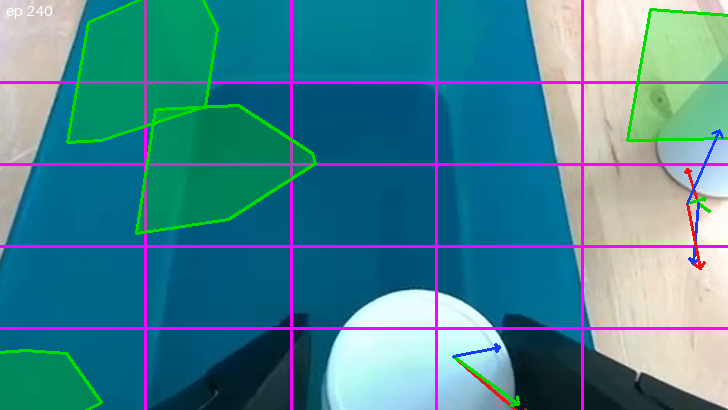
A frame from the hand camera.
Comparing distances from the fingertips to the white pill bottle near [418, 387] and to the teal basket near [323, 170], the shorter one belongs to the white pill bottle.
